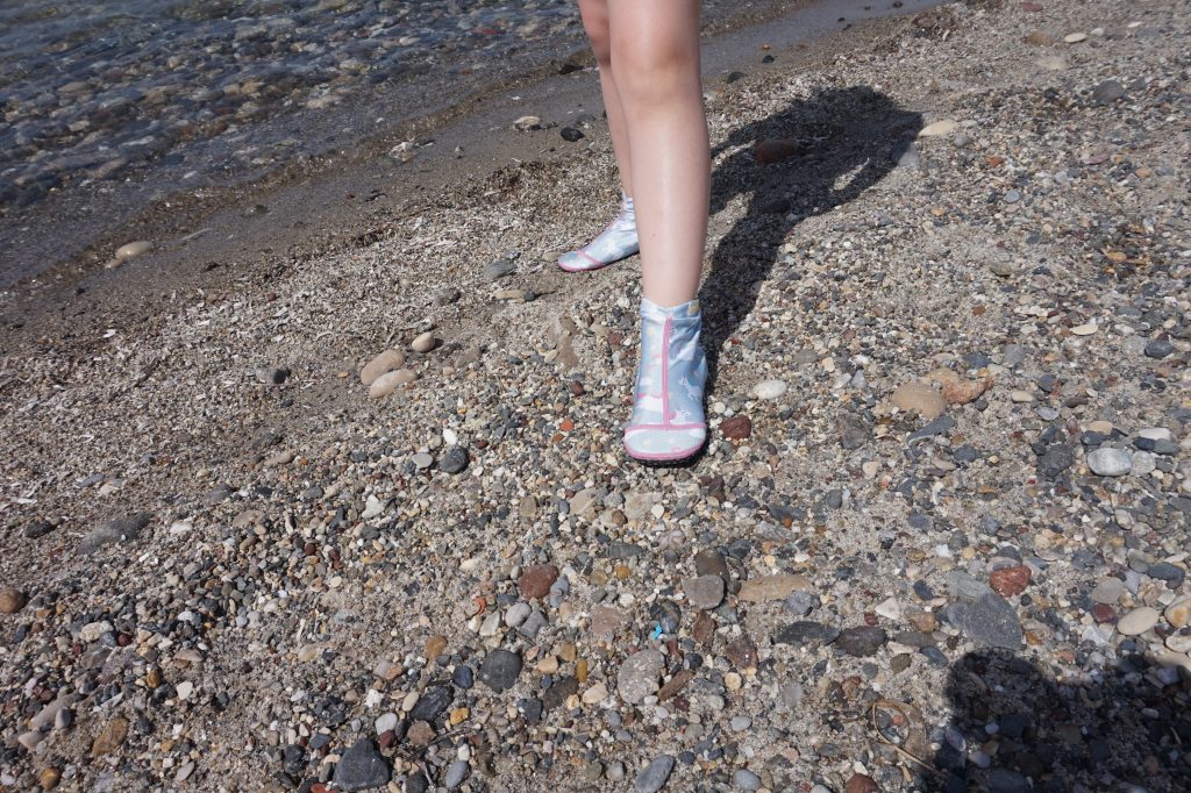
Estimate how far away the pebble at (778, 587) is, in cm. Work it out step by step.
Edge pixels: (738, 594), (809, 582)
Actual size ≈ 6.8 cm
Size in pixels = √((809 - 738)² + (594 - 582)²) = 72 px
Focal length ≈ 1130 px
Distance = focal length × actual size / size in pixels = 1130 × 6.8 / 72 = 106.7 cm
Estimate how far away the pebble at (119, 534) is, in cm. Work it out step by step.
Edge pixels: (81, 542), (150, 520)
Actual size ≈ 8.2 cm
Size in pixels = √((150 - 81)² + (542 - 520)²) = 72 px
Distance = focal length × actual size / size in pixels = 1130 × 8.2 / 72 = 128.7 cm
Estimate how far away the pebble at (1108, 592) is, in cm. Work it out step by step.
Edge pixels: (1090, 592), (1126, 592)
Actual size ≈ 3.1 cm
Size in pixels = 1126 - 1090 = 36 px
Distance = focal length × actual size / size in pixels = 1130 × 3.1 / 36 = 97.3 cm
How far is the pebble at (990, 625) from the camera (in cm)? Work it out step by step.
Edge pixels: (949, 621), (1020, 622)
Actual size ≈ 6.2 cm
Size in pixels = √((1020 - 949)² + (622 - 621)²) = 71 px
Distance = focal length × actual size / size in pixels = 1130 × 6.2 / 71 = 98.7 cm
